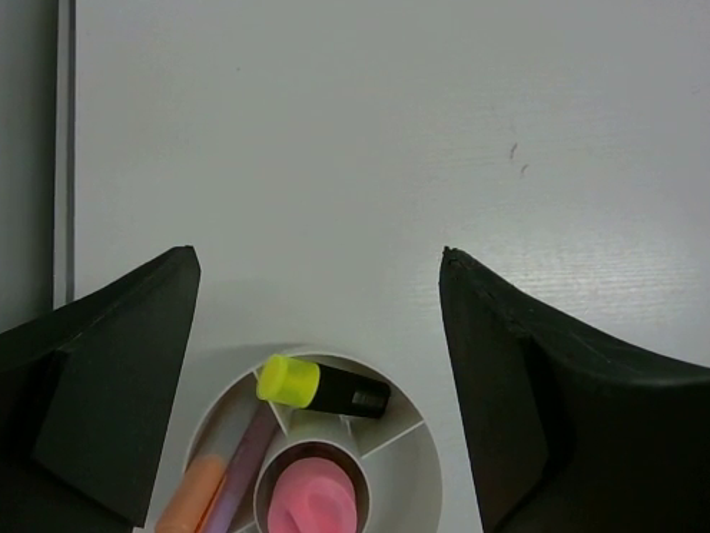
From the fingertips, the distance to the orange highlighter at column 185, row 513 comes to 21.3 cm.
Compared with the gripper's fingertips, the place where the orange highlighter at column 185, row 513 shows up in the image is lower.
